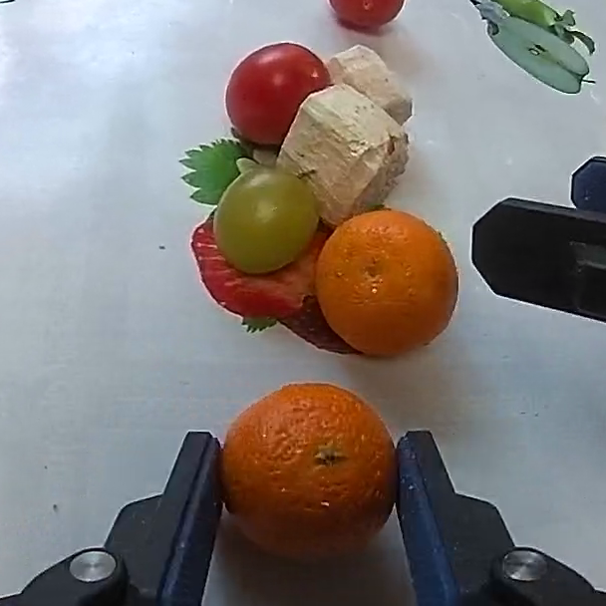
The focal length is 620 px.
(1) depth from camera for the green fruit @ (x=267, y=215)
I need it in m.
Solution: ~0.151 m
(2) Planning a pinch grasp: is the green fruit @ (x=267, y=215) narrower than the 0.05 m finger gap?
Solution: yes
